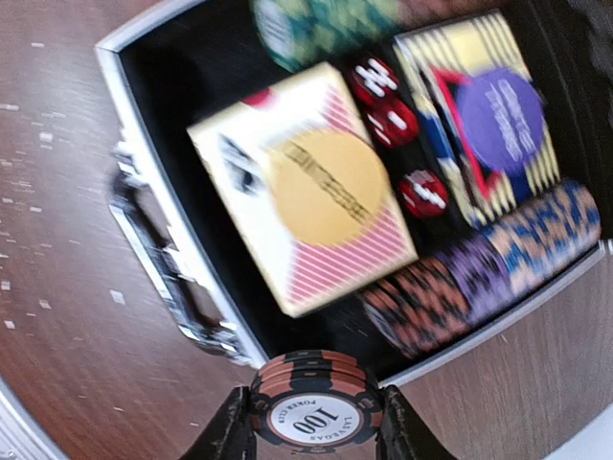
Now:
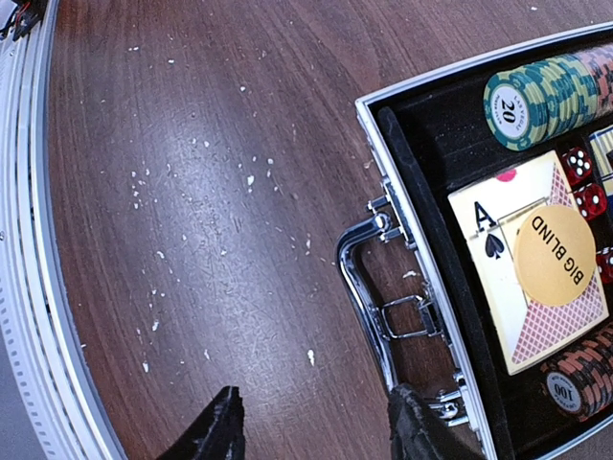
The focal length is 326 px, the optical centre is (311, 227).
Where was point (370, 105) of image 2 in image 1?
[115, 50]
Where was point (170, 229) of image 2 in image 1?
out of view
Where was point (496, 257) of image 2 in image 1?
[252, 194]
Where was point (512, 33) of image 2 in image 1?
out of view
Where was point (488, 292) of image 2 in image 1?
[245, 231]
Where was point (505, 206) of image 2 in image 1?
[259, 138]
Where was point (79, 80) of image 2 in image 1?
out of view
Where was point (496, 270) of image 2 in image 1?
[253, 208]
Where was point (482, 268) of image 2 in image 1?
[235, 206]
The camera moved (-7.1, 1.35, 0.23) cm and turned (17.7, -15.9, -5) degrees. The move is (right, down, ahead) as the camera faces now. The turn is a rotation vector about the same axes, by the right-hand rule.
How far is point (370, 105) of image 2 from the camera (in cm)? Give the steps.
In image 1: (115, 50)
Lens distortion: too large to triangulate
Depth ≈ 14.0 cm
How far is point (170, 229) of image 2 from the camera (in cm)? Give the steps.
In image 1: out of view, so can't triangulate
Depth ≈ 19.1 cm
